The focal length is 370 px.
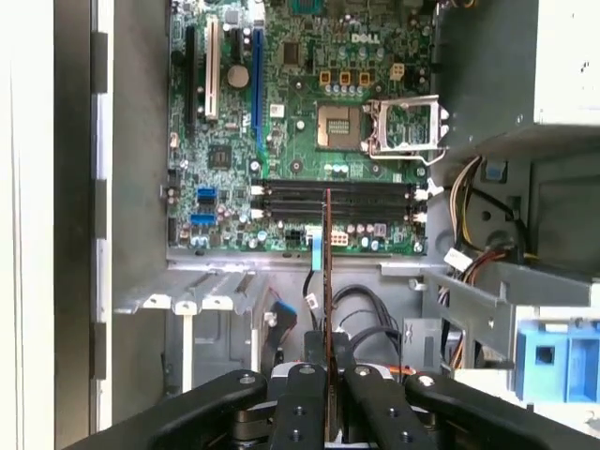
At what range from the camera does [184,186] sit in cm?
34.5

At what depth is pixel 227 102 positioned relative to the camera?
13.52 inches

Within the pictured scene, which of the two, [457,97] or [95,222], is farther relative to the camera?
[457,97]

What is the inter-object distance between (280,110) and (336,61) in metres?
0.069

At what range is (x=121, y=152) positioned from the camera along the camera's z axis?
259 mm

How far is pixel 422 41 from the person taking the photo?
345mm

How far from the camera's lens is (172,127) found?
342 mm

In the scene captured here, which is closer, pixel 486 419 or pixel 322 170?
pixel 486 419

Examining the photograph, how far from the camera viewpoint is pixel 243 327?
362 millimetres

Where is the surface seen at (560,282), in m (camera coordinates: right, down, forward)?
(0.168, 0.034, 0.237)

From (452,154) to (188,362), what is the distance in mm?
270

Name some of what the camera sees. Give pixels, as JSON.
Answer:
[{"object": "ram", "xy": [326, 267]}]

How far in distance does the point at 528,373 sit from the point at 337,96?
26.5 centimetres

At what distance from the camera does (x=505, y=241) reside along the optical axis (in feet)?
1.203

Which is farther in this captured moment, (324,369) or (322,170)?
(322,170)

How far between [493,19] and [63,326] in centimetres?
32.8

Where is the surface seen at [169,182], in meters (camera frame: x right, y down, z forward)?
(-0.121, -0.043, 0.339)

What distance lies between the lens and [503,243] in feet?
1.203
